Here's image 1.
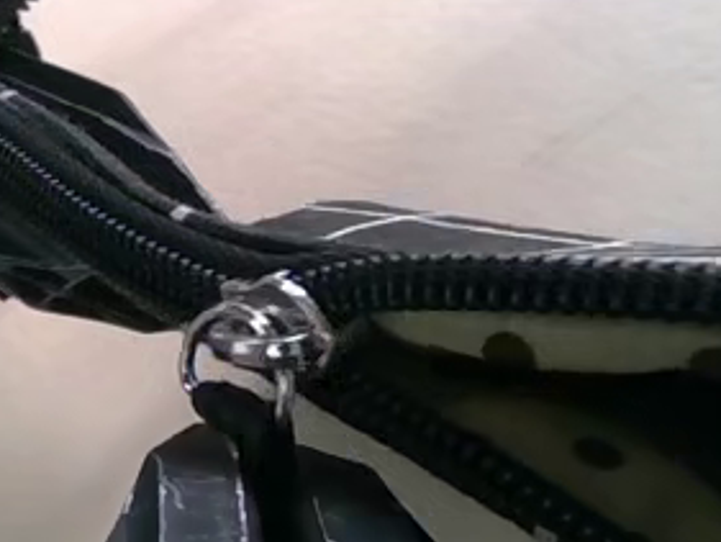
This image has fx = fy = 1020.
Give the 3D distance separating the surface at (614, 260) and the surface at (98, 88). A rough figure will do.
11 cm
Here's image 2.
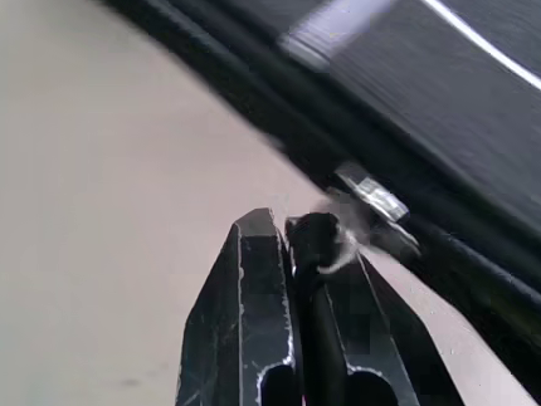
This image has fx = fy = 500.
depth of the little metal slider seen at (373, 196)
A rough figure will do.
8 cm
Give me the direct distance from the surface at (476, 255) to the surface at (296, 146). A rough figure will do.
3 cm
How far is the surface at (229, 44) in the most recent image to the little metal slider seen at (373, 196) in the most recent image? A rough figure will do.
3 cm
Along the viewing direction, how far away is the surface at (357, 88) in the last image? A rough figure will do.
8 cm
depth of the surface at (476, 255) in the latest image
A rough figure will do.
7 cm
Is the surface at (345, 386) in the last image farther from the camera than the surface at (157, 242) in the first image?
No
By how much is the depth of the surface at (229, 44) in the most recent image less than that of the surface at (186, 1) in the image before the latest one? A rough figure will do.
20 cm
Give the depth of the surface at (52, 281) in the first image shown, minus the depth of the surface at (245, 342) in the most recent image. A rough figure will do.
8 cm
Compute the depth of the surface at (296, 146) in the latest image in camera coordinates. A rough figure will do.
8 cm
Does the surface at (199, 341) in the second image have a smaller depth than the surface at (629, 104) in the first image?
Yes
